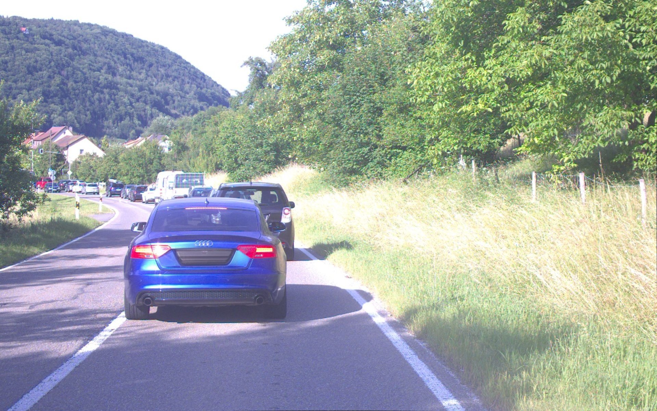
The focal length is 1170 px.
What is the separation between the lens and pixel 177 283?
40.2 ft

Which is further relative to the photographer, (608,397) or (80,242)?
(80,242)

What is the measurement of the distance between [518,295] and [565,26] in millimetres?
14060

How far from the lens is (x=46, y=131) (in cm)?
3316

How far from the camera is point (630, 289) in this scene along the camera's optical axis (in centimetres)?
1298

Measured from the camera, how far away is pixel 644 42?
23508 mm

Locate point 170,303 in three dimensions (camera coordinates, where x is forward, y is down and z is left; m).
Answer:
(12.35, 1.07, 1.64)

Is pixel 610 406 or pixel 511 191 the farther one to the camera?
pixel 511 191

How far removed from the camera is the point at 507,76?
25233 mm

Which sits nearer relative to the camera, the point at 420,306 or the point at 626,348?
the point at 626,348

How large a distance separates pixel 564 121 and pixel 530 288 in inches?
383

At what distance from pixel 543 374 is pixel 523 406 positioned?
30.6 inches

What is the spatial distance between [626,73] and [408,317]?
36.2 feet

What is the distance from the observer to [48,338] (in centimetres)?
1177

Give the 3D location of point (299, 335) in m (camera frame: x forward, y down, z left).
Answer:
(12.27, 1.39, 0.28)

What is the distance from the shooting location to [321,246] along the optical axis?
29129 mm

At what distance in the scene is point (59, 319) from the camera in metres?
13.5

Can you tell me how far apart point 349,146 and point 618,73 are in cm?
3128

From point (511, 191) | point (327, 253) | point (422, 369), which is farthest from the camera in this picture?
point (511, 191)

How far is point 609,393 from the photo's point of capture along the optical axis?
7882 millimetres

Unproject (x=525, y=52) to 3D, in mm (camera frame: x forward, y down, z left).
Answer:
(25433, -3193, -4320)

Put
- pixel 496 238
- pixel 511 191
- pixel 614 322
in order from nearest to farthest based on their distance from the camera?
pixel 614 322, pixel 496 238, pixel 511 191

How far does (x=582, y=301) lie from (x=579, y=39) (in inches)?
465
